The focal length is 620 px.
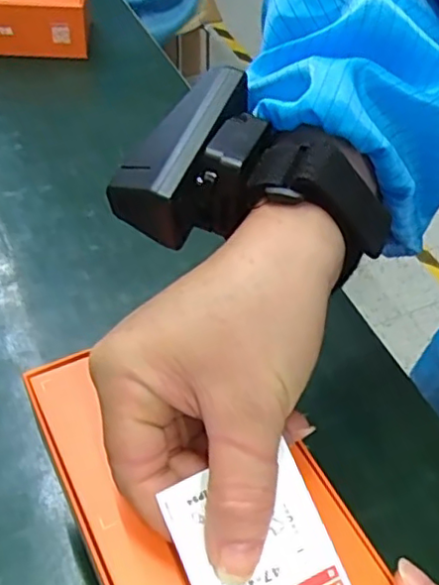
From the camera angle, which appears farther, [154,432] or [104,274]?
[104,274]

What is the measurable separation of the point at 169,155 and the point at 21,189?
0.33 meters

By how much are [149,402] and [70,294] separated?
10.23 inches

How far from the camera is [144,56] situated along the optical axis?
2.236 ft

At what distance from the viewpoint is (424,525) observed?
34.5 centimetres

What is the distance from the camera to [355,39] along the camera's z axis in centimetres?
23.0

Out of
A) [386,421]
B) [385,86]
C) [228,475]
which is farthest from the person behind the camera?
[386,421]

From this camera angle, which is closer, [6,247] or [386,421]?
[386,421]

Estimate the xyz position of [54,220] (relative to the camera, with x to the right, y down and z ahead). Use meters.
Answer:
(-0.132, -0.058, 0.500)

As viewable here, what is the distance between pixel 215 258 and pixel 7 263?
292 mm

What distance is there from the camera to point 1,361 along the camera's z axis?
1.324 feet

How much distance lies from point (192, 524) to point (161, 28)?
1.29 metres

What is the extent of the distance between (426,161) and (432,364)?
400 millimetres

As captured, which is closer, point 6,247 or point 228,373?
point 228,373

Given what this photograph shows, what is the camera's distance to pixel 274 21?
0.848 feet

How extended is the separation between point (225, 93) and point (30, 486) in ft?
0.79

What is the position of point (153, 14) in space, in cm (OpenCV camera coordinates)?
(-13.5, -56.8, 127.6)

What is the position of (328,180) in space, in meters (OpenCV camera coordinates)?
(0.037, -0.037, 0.207)

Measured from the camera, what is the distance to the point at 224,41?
90.94 inches

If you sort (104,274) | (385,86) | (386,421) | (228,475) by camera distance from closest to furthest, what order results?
(228,475)
(385,86)
(386,421)
(104,274)

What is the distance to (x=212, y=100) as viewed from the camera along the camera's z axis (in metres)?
0.23

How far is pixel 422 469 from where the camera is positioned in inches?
14.41

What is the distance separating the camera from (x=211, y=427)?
0.631ft
